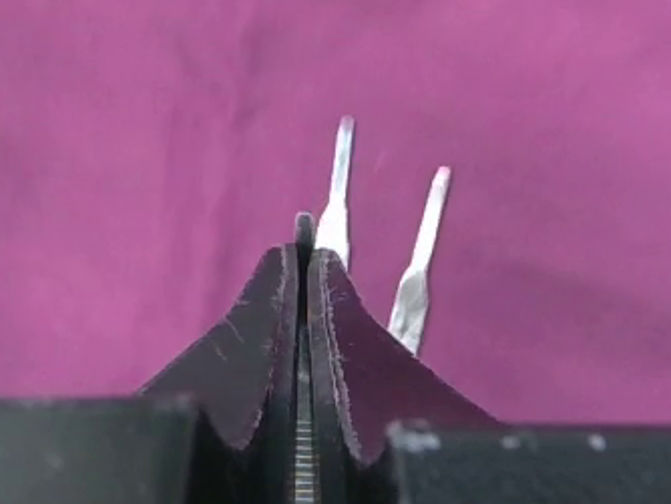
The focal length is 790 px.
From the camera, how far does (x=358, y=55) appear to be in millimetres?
200

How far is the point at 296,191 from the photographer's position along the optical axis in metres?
0.214

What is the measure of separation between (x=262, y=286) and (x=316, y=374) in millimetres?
34

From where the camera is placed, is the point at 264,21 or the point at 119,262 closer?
the point at 264,21

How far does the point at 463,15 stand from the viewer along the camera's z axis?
0.629ft

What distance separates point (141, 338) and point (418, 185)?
9.6 centimetres

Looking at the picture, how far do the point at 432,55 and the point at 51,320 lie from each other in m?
0.141

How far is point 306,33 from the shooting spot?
20.2cm

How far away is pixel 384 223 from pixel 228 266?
0.047 meters

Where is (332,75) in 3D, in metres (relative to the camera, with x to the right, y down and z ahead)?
(-0.001, -0.046, 0.203)

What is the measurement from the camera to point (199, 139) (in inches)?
8.52

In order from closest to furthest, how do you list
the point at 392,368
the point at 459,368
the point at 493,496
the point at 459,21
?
the point at 493,496, the point at 392,368, the point at 459,21, the point at 459,368

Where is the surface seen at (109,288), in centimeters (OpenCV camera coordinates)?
(-6.7, 1.1, 23.6)

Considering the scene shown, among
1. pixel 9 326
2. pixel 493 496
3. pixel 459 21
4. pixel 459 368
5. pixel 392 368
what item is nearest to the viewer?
pixel 493 496

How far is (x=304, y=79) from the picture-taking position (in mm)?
205

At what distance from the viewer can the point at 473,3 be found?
19.0 cm

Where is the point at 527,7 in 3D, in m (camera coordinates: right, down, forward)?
(0.046, -0.059, 0.188)

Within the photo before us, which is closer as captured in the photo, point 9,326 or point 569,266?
point 569,266

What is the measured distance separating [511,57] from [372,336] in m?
0.115

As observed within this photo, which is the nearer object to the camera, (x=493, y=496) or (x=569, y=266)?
(x=493, y=496)

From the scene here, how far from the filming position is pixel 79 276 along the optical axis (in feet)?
0.778

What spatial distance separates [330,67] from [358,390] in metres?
0.135

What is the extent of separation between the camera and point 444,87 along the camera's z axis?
198mm
